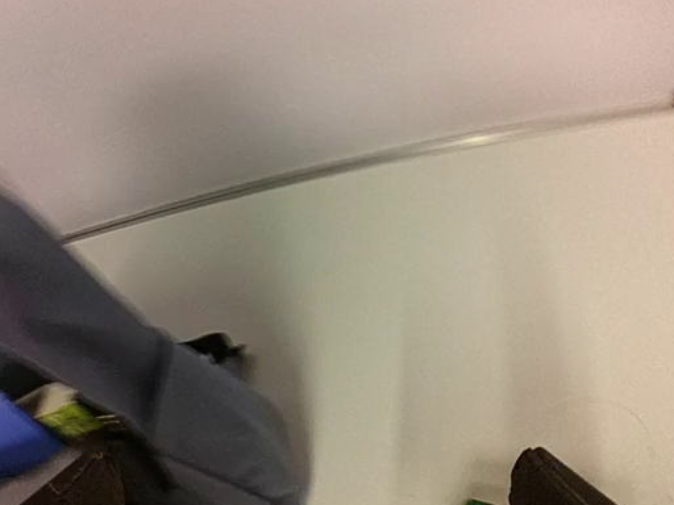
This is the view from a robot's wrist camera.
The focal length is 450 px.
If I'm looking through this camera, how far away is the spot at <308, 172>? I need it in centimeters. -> I'd estimate 62.6 cm.
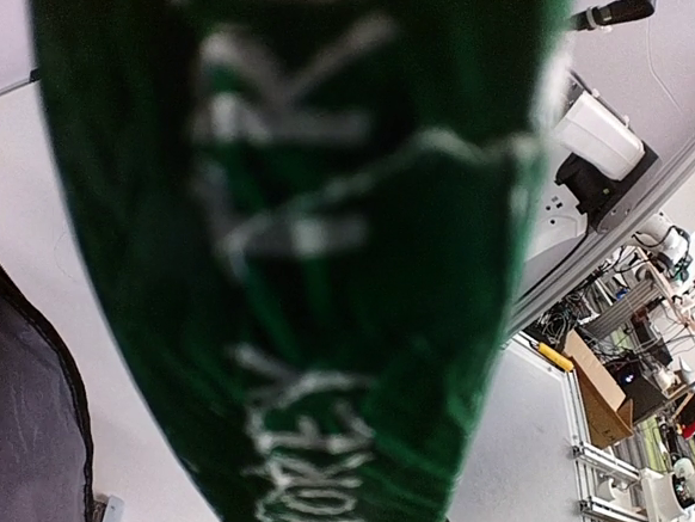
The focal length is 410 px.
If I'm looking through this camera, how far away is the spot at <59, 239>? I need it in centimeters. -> I'd estimate 40.8 cm.
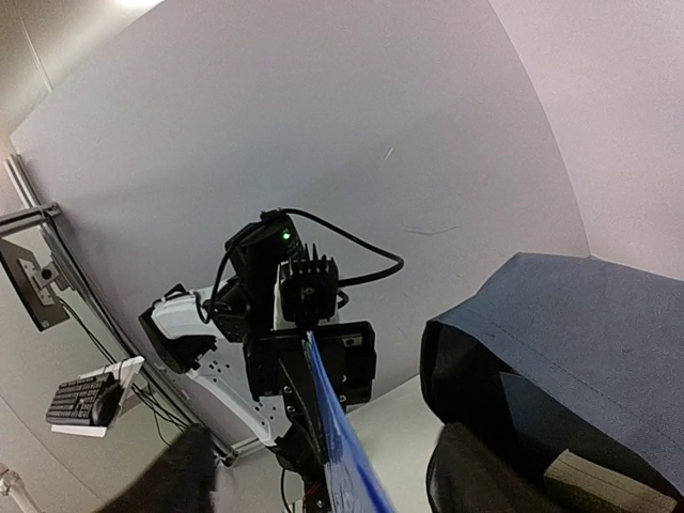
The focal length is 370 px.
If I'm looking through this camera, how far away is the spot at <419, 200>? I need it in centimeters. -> I'd estimate 72.0 cm.
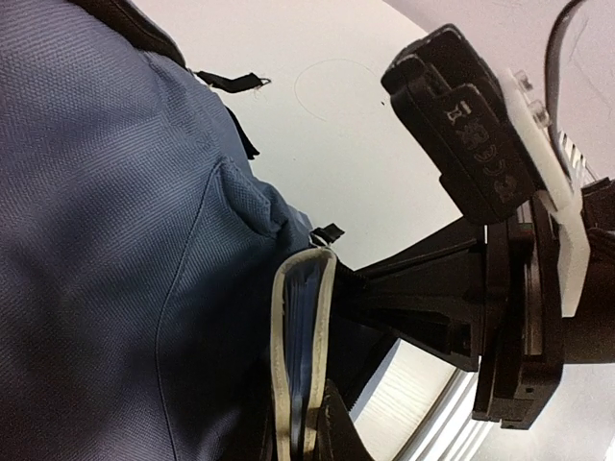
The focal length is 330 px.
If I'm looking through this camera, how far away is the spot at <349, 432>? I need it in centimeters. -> I'd estimate 6.2 cm.
